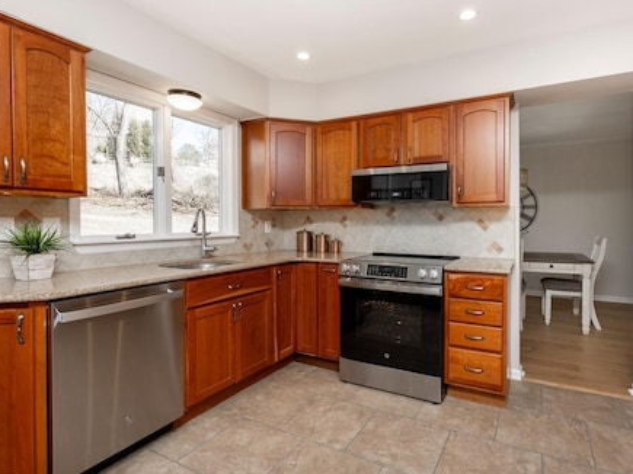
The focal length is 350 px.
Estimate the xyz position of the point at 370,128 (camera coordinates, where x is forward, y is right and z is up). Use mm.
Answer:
(2939, 482, 932)

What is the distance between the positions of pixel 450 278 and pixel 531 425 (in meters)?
0.98

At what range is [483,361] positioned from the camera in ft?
7.30

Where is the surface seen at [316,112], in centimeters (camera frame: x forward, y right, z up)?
(329, 3, 118)

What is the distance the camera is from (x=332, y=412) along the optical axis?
2.28 metres

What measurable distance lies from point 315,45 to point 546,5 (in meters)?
1.52

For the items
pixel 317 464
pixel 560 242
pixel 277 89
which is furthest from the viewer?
pixel 560 242

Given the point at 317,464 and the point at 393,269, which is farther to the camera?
the point at 393,269

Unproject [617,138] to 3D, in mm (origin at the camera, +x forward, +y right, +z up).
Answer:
(4767, 4567, 1486)

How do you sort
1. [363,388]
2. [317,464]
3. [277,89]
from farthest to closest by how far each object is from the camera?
[277,89], [363,388], [317,464]

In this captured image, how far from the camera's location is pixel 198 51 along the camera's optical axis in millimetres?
2588

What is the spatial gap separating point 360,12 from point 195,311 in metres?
2.10

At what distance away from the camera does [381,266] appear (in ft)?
8.21

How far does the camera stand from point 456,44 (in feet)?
7.93

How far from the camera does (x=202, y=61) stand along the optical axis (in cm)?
262

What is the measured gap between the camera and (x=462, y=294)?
7.46 ft

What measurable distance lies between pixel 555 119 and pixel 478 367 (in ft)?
11.6

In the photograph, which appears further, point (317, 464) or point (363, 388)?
point (363, 388)

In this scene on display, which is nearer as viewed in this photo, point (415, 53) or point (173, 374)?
point (173, 374)

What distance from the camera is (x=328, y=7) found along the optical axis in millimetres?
2094

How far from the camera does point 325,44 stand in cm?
254

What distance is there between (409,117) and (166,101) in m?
1.88

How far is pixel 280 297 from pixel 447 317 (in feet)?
4.27
